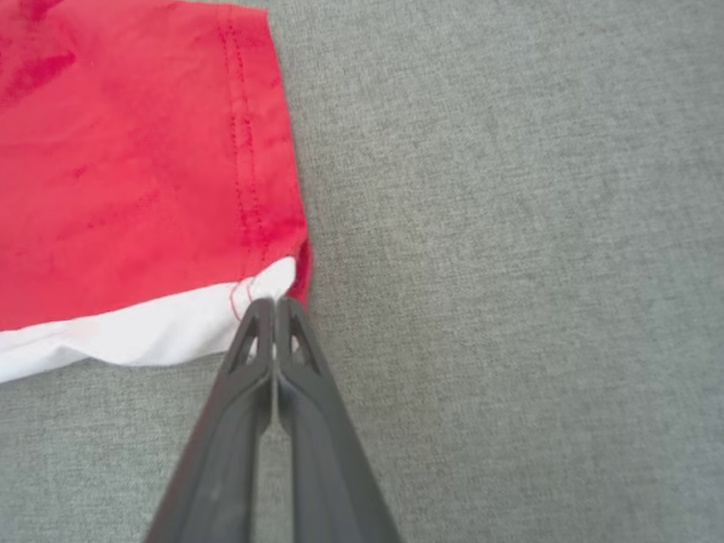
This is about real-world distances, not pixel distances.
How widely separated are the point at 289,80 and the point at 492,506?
14.7 cm

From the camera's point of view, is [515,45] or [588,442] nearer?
[588,442]

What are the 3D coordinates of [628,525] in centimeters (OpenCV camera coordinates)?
(6.6, 6.4, 11.4)

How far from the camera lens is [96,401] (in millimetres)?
121

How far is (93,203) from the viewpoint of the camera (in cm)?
13.3

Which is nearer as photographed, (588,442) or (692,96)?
(588,442)

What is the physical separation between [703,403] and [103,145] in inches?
7.87

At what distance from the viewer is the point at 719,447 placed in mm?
118

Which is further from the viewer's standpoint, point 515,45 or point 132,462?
point 515,45

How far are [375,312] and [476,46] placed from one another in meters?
0.098

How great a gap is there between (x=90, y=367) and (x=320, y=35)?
0.143m

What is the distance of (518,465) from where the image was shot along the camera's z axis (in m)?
0.118

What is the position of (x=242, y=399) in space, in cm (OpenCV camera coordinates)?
(-2.1, 2.3, 7.1)

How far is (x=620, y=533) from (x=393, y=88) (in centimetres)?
14.1

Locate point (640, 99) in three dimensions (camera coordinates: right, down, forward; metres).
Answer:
(0.084, -0.053, 0.140)

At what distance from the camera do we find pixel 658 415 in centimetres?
12.0

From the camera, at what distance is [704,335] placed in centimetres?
12.3

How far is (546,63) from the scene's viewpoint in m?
0.145

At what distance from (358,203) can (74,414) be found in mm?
114

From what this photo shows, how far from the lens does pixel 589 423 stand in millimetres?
120

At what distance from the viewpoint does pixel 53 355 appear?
119 mm
